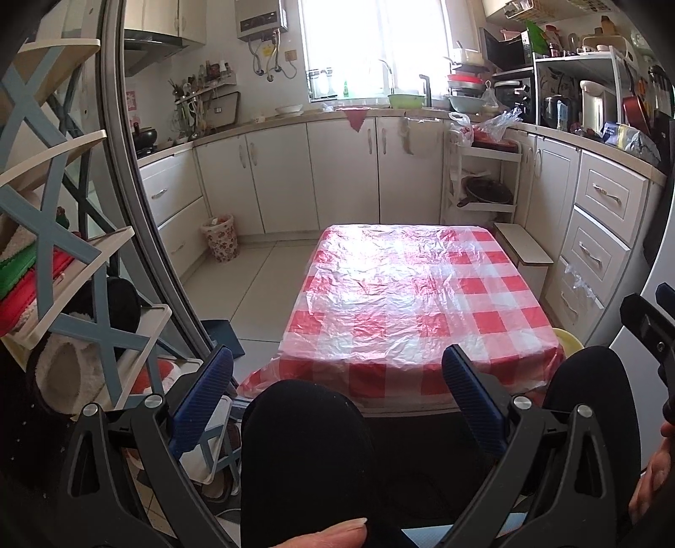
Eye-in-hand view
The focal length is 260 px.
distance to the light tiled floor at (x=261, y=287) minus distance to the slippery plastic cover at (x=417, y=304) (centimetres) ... 82.3
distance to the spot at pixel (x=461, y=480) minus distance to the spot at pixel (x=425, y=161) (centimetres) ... -78.8
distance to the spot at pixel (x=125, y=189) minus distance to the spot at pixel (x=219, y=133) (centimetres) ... -89.4
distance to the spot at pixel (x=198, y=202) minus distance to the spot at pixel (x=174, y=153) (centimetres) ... 29.0
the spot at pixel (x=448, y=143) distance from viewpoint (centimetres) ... 111.5
